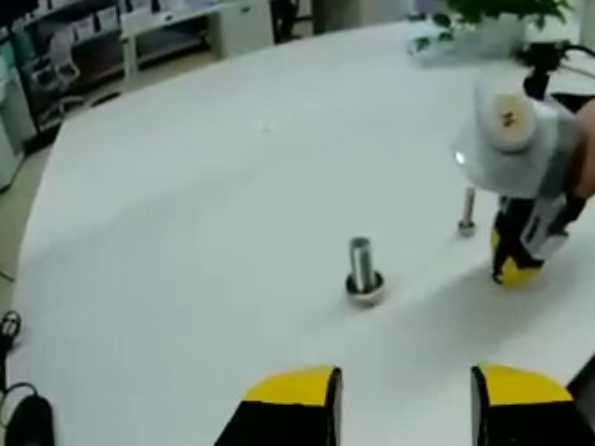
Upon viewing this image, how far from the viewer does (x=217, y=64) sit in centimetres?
111.5

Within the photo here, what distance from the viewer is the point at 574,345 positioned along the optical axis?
25.7 centimetres

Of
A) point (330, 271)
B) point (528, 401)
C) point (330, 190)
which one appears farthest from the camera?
point (330, 190)

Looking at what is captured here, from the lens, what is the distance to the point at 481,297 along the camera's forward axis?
0.324m

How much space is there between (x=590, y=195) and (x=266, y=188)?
39.9cm

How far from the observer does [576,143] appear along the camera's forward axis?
0.200 meters

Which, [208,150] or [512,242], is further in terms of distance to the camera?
[208,150]

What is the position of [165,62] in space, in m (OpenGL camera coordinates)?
(-1.731, 1.888, -4.256)

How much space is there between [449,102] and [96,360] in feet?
2.304

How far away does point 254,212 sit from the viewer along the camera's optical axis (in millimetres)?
490

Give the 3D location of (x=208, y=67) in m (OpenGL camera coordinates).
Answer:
(-0.295, 0.463, -1.098)

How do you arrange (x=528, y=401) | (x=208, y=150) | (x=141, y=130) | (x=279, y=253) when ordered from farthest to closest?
(x=141, y=130) → (x=208, y=150) → (x=279, y=253) → (x=528, y=401)

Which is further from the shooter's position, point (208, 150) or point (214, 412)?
point (208, 150)

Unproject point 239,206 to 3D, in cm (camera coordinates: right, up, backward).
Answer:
(-7.7, 2.1, -50.6)

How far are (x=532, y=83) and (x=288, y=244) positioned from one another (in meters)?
0.303

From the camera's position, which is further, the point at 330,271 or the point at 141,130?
the point at 141,130

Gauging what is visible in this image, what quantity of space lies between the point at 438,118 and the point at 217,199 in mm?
392

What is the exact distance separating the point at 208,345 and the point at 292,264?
0.125m

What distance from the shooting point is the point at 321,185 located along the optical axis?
51.3 centimetres

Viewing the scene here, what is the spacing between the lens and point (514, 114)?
0.189 m

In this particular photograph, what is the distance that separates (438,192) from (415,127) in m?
0.186

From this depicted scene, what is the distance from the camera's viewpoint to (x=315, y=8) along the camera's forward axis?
3.583m

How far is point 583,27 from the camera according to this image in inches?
32.32
